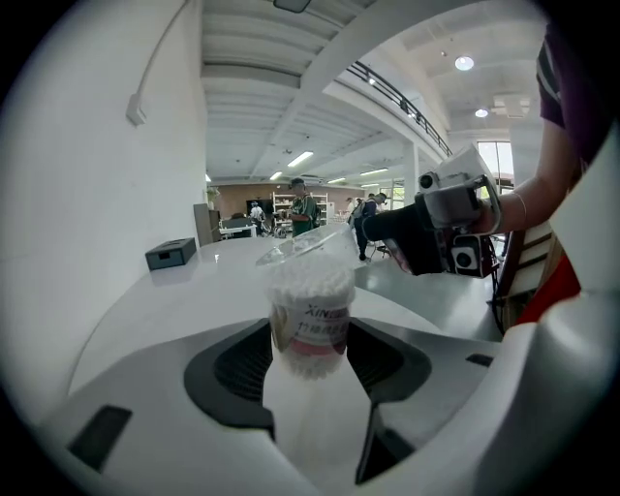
The cotton swab container at [311, 325] appears at a camera distance of 0.06 m.
The camera sees the spot at pixel [332, 179] at a depth of 4.31 m.
The distance between the camera and the spot at pixel [316, 121] comes out to 2.11 m.
